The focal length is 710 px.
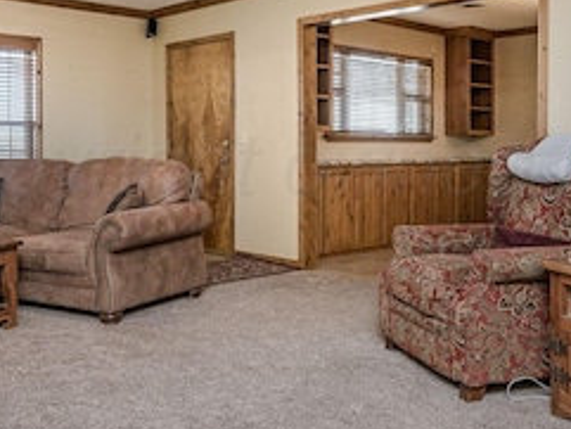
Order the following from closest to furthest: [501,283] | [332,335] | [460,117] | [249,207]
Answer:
1. [501,283]
2. [332,335]
3. [249,207]
4. [460,117]

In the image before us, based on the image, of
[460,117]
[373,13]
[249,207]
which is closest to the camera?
[373,13]

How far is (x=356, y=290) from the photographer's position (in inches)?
205

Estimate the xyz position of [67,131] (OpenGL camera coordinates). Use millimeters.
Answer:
(-2106, 804, -6684)

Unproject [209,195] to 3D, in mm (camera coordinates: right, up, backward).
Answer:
(-747, 194, -6850)

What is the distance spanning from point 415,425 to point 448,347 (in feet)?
1.52

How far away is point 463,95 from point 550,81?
360cm

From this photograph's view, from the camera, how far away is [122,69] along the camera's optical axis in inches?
278

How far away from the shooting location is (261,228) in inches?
253

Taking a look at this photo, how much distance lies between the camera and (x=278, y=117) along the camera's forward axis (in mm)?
6147

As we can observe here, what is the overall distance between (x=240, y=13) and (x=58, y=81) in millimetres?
1846

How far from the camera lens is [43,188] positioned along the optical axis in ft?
17.3

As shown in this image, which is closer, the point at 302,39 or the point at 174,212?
the point at 174,212

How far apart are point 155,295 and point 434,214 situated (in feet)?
13.5

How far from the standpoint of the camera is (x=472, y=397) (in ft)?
9.90

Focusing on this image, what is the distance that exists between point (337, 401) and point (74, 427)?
105 cm

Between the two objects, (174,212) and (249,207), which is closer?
(174,212)

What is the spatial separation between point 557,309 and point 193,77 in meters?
4.82

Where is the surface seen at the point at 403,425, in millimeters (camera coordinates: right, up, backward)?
(436, -785, -2766)

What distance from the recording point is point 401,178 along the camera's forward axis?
7355mm

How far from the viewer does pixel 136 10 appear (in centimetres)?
702

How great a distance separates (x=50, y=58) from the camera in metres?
6.49
